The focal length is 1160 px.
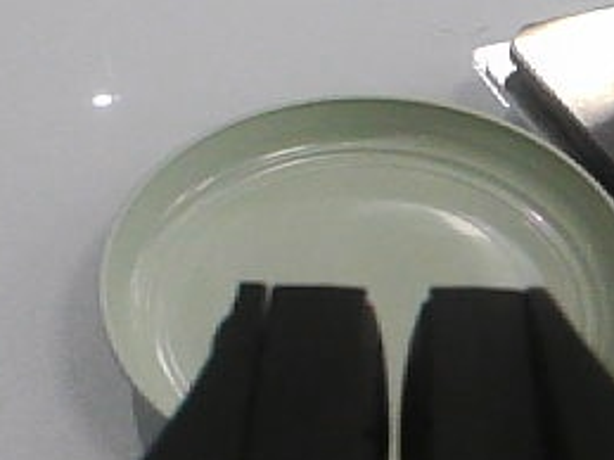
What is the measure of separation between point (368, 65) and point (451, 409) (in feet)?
1.578

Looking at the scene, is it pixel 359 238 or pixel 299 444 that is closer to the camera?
pixel 299 444

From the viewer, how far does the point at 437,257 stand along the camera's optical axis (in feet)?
1.510

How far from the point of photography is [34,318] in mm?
446

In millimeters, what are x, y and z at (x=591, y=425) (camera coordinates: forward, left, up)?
(89, -22, -15)

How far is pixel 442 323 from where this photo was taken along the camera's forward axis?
0.355 feet

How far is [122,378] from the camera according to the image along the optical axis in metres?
0.424

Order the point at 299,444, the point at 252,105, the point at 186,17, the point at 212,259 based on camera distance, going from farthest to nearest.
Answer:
the point at 186,17, the point at 252,105, the point at 212,259, the point at 299,444

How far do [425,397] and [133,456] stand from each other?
1.024 feet

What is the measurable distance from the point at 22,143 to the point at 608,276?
0.261 meters

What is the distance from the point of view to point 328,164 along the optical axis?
1.619 ft

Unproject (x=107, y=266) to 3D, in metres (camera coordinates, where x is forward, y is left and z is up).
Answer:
(0.424, 0.070, -0.012)

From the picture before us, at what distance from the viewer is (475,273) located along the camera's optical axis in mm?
453

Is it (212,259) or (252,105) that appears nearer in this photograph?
(212,259)

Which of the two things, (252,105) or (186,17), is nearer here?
(252,105)

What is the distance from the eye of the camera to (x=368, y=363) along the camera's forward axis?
0.102m

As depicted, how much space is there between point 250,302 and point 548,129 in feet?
1.292

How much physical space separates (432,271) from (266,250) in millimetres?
65

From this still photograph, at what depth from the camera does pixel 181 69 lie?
56.7cm

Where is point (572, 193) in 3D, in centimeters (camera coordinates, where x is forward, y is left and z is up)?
(45.8, -10.6, 1.4)

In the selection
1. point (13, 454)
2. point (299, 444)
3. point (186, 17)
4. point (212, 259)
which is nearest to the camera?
point (299, 444)

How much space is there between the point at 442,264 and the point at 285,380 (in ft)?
1.190

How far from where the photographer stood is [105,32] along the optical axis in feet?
1.943
